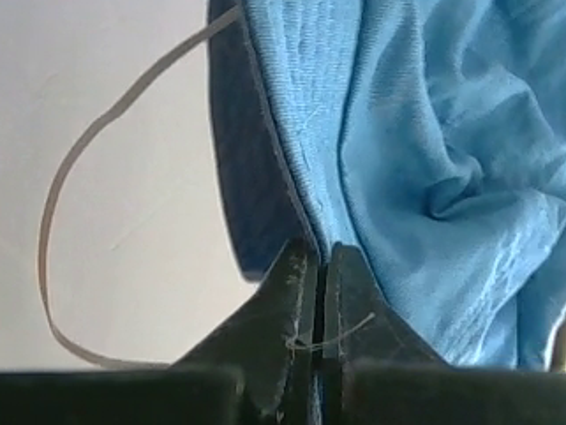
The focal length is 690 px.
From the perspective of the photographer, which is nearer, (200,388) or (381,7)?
(200,388)

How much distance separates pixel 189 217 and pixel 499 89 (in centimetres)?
60.6

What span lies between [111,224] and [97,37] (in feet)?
0.666

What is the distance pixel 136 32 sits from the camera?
74.1 centimetres

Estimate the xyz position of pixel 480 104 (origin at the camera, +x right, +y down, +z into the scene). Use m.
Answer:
(0.064, -0.035, 0.218)

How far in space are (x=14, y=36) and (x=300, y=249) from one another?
0.662m

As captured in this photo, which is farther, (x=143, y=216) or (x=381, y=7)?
(x=143, y=216)

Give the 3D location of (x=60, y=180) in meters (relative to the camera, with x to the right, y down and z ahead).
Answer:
(-0.236, -0.035, 0.751)

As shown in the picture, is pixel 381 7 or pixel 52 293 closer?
pixel 381 7

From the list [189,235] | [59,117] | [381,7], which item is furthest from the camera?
[189,235]

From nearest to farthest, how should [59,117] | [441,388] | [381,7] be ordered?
[441,388] → [381,7] → [59,117]

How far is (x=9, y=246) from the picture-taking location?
0.754m

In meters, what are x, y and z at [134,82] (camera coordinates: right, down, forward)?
(-0.159, -0.142, 0.751)

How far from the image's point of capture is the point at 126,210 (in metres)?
0.778

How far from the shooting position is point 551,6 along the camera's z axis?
22.9 centimetres

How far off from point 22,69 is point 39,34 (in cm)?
4.1

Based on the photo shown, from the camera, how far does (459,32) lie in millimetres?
213

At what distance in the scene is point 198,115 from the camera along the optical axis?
77.6cm

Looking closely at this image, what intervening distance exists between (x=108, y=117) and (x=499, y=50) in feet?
1.910

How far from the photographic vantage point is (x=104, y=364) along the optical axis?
0.807 m

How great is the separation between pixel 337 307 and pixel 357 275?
0.70 inches

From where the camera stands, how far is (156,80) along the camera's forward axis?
757 mm

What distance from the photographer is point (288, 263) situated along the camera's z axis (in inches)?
5.11
